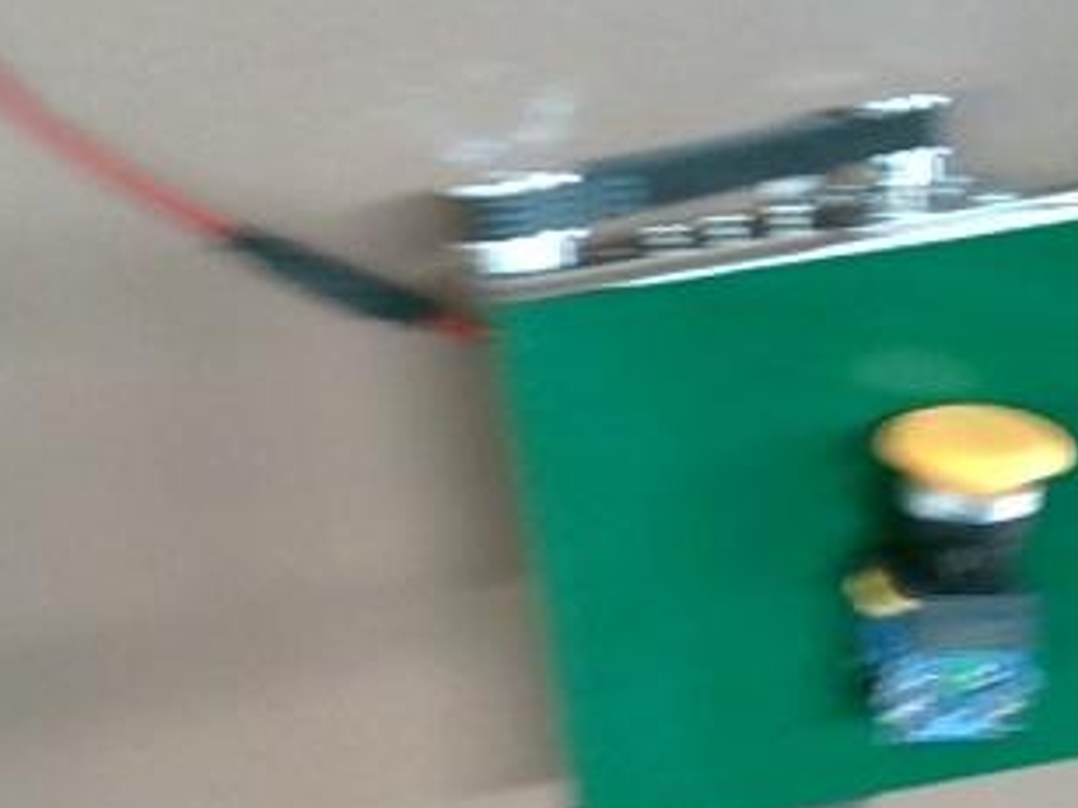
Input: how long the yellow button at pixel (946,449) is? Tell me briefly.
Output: A ruler laid along the yellow button at pixel (946,449) would read about 4.8 centimeters.
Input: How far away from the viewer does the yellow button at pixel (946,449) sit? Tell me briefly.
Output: In camera coordinates, the yellow button at pixel (946,449) has a depth of 32.1 centimeters.
